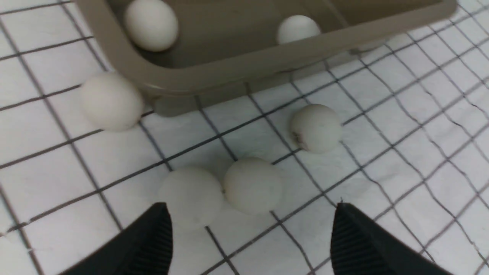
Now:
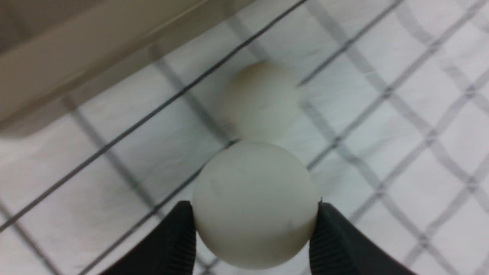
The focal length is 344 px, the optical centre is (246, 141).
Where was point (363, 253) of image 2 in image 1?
on the gripper
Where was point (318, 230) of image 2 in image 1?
on the gripper
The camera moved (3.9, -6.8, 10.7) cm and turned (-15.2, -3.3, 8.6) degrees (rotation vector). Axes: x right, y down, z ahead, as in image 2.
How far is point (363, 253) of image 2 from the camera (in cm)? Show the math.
In image 1: it moves with the camera, so can't triangulate
Depth ≈ 8.3 cm
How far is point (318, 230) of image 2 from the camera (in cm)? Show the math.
In image 1: it moves with the camera, so can't triangulate
Depth ≈ 10.6 cm
